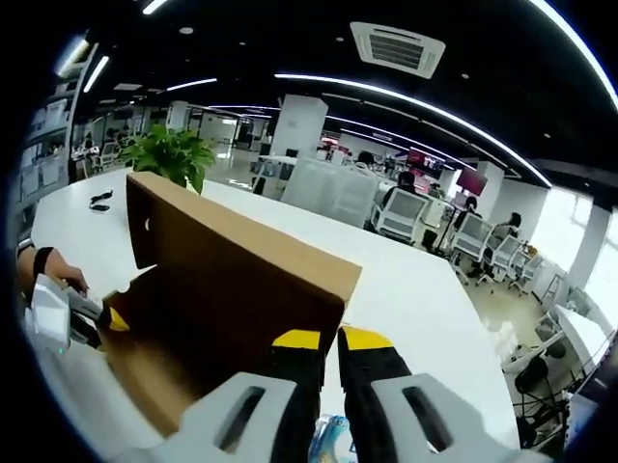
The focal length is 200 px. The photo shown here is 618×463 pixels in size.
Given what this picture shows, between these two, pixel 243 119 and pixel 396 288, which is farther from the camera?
pixel 243 119

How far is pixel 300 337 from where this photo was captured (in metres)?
0.090

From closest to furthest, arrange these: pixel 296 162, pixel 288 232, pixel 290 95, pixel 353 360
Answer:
pixel 353 360
pixel 288 232
pixel 296 162
pixel 290 95

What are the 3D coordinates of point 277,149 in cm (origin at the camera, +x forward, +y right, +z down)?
(508.5, -123.7, -234.7)

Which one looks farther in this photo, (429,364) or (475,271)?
(475,271)

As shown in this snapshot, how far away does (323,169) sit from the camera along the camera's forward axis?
1.043 meters

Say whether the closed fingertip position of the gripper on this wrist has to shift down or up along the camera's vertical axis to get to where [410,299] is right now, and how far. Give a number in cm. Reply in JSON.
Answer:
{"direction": "down", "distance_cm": 13.0}

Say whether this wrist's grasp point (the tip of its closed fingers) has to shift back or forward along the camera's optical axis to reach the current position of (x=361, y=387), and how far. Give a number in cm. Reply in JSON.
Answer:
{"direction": "back", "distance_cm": 7.3}

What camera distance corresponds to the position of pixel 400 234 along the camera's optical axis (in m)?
2.275

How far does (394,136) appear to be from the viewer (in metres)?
4.531

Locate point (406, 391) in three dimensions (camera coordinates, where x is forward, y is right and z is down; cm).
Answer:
(5.1, 2.9, 5.5)

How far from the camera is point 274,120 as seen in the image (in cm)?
478.9

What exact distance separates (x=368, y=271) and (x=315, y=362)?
56.2 centimetres

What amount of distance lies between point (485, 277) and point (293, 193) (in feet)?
10.946

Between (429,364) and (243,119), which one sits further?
(243,119)

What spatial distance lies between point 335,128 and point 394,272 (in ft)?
16.624

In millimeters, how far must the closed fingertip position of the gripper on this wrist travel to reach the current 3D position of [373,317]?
347

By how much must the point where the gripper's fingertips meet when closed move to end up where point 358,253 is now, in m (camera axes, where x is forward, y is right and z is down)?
(0.580, 0.114, 0.008)

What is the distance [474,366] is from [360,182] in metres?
0.930

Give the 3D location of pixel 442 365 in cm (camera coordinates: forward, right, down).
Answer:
(31.9, 26.0, 28.3)

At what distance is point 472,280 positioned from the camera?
2.635m

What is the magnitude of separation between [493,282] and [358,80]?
4420 mm

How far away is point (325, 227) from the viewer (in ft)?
2.799

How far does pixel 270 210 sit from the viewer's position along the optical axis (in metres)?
0.863

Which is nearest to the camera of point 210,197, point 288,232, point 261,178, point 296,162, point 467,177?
point 288,232

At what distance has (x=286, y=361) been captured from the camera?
0.070 metres

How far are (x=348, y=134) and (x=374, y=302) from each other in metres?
5.055
